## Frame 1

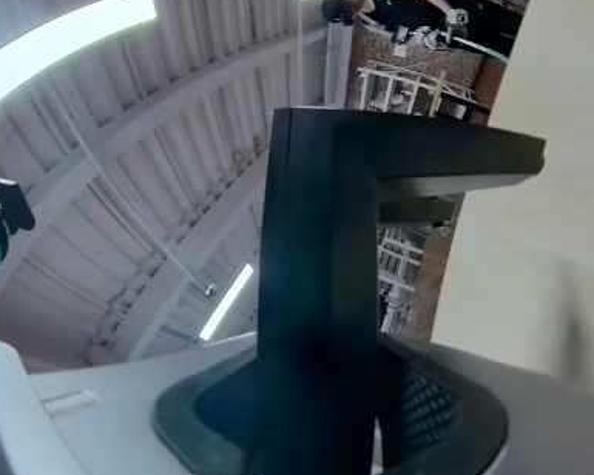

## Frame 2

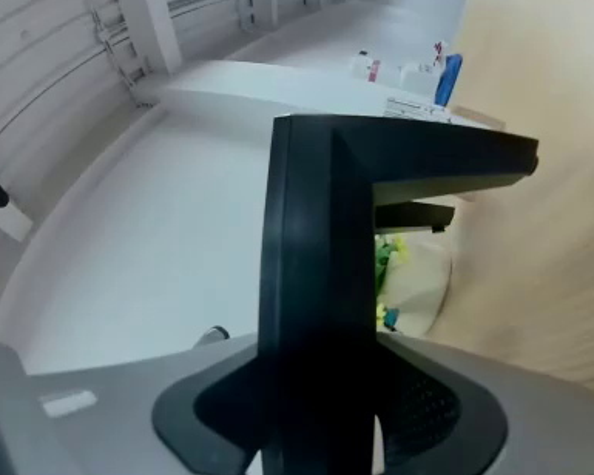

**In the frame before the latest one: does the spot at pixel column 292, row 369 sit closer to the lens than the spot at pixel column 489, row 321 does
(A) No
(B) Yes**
B

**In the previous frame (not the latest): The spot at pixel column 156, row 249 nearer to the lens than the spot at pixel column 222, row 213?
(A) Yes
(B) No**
A

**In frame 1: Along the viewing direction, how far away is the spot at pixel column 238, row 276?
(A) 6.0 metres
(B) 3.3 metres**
B

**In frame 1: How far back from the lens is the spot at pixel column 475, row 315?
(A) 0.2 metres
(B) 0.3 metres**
B

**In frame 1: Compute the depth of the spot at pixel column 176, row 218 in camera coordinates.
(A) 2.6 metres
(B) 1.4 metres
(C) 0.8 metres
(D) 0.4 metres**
A

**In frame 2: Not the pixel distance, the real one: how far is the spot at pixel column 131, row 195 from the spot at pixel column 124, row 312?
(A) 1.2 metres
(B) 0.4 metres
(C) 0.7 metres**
C

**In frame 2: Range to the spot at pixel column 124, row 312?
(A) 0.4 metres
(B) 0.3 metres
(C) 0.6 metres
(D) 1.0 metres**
D

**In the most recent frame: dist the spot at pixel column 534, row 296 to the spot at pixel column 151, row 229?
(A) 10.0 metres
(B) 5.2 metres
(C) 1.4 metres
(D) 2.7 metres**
C

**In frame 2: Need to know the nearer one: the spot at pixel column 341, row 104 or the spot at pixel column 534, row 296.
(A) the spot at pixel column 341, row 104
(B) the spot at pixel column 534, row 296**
B

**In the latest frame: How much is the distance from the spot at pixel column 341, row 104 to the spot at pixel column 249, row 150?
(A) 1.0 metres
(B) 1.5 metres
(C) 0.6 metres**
C

